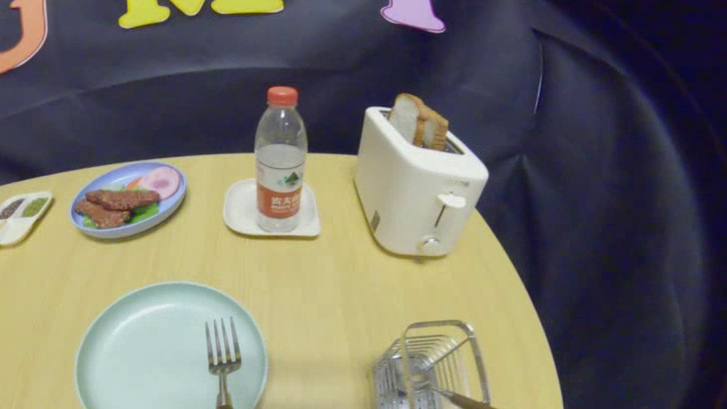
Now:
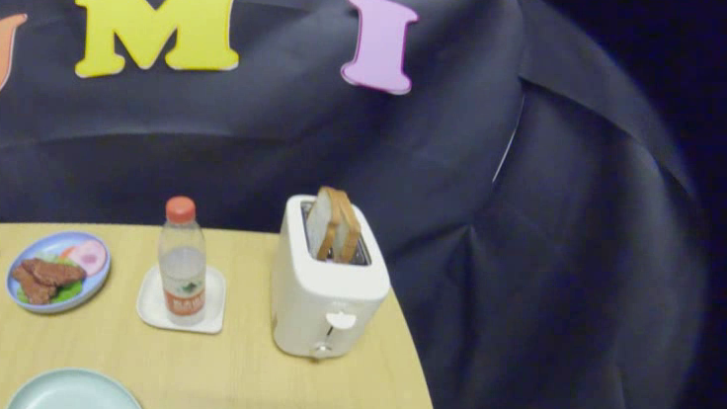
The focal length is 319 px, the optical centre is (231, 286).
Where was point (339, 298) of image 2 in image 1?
[448, 177]
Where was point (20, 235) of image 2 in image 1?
[78, 178]
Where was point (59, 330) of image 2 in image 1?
[138, 252]
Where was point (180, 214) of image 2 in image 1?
[280, 99]
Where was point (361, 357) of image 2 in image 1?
[461, 261]
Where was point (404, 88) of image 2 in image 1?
[439, 28]
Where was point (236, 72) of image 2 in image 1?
[283, 14]
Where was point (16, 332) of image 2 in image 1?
[85, 263]
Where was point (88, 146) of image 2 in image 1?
[142, 88]
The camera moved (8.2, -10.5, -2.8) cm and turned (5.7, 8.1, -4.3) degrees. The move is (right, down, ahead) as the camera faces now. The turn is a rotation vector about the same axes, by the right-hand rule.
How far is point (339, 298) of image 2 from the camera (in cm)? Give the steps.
In image 1: (448, 177)
Lens distortion: too large to triangulate
Depth: about 33.7 cm
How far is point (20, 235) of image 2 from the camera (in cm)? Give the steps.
In image 1: (78, 178)
Lens distortion: too large to triangulate
Depth: about 61.0 cm
